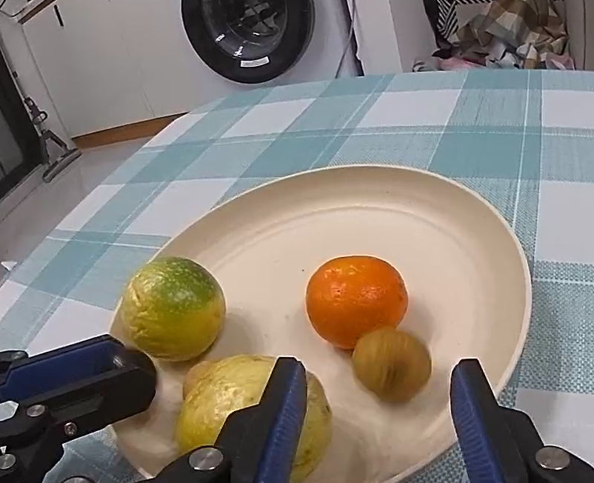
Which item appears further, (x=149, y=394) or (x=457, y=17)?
(x=457, y=17)

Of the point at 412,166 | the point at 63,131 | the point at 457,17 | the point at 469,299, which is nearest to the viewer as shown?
the point at 469,299

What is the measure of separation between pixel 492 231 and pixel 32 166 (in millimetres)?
2581

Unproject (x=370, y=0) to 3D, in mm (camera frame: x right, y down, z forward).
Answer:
(187, -705, 1182)

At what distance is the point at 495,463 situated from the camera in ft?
0.23

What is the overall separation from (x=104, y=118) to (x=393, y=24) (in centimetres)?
153.1

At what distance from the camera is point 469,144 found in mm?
300

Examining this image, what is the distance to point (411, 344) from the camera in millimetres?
156

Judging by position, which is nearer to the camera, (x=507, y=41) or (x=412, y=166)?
(x=412, y=166)

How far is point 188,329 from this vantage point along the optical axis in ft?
0.63

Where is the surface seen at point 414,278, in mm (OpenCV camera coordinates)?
(55, 18, 208)

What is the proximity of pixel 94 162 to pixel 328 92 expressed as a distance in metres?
1.96

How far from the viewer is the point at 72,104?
2.14 meters

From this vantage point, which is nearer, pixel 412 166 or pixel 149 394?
pixel 149 394

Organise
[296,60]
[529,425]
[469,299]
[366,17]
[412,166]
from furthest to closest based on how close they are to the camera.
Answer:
[296,60] → [366,17] → [412,166] → [469,299] → [529,425]

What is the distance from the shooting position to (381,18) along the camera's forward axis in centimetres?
121.2

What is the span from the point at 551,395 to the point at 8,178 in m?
2.59

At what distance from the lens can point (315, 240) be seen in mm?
254

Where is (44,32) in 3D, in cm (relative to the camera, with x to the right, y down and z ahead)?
(-132.4, -104.9, 187.9)

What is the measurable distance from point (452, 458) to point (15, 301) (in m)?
0.36

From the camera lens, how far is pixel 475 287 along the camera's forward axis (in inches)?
7.41

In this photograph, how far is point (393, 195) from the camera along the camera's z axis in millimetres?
247

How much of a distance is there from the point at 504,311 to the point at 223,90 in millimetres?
1645
